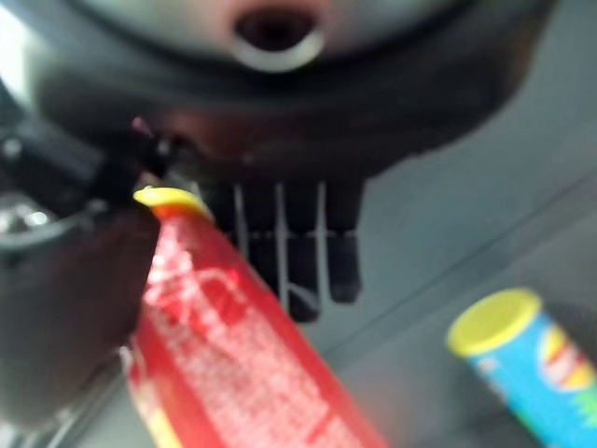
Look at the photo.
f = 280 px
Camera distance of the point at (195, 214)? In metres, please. 0.103m
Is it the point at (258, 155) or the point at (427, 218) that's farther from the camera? The point at (427, 218)
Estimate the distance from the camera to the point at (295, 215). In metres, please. 0.111m
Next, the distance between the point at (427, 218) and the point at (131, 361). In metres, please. 0.386m
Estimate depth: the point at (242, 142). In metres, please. 0.060m
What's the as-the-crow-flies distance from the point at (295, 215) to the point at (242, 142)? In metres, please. 0.053m
